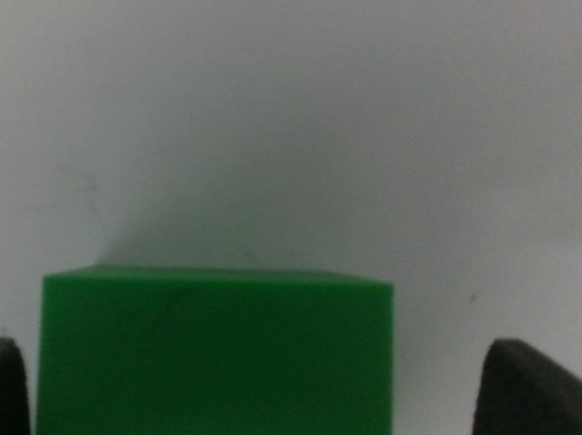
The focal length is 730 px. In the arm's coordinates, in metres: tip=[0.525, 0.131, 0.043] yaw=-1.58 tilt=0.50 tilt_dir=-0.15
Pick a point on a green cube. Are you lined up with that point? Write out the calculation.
Green cube: at (219, 383)
Going straight down, the gripper lands at: (245, 405)
Gap right in the image: about -0.005 m
Gap up in the image: about 0.006 m
Image right, in the arm's axes = (cos(yaw), sin(yaw)) = (cos(-1.58), sin(-1.58)) = (-0.009, -1.000)
Image up, in the arm's axes = (-sin(yaw), cos(yaw)) = (1.000, -0.009)
Move = gap right * image right + gap up * image up = -0.005 * (-0.009, -1.000) + 0.006 * (1.000, -0.009) = (0.006, 0.005) m
New position = tip + move = (0.525, 0.131) + (0.006, 0.005) = (0.531, 0.136) m
Distance to move = sqrt(0.006^2 + 0.005^2) = 0.008 m
Lined up (within 0.02 m)? 0.008 < 0.02, so yes
